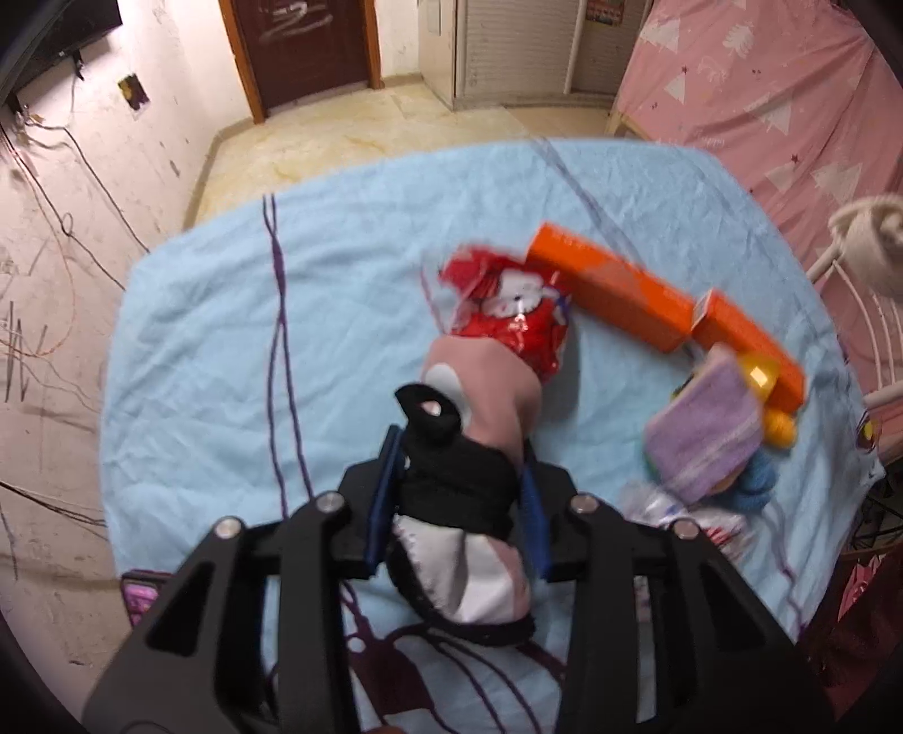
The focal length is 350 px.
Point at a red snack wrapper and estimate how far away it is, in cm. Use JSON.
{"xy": [512, 301], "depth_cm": 13.3}
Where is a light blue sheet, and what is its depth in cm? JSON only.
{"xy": [183, 439], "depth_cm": 13.1}
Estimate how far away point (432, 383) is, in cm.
11.1
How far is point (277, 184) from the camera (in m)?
1.339
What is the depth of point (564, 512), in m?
0.078
